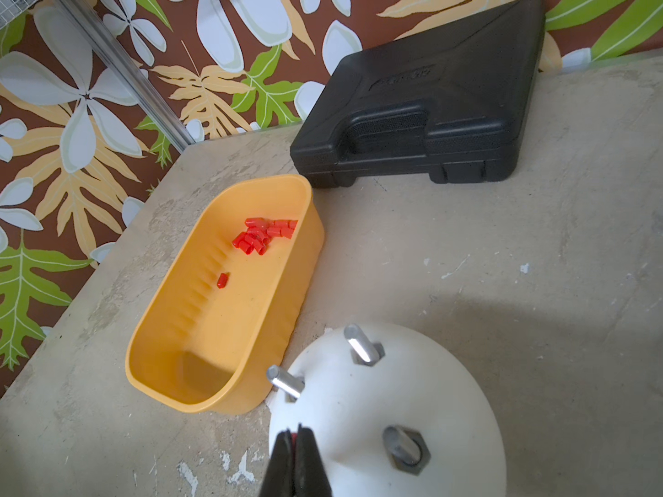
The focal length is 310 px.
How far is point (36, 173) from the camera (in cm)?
58.2
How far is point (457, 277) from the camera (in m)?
0.260
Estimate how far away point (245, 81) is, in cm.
56.8
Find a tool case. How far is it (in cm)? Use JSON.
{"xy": [421, 105], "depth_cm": 29.6}
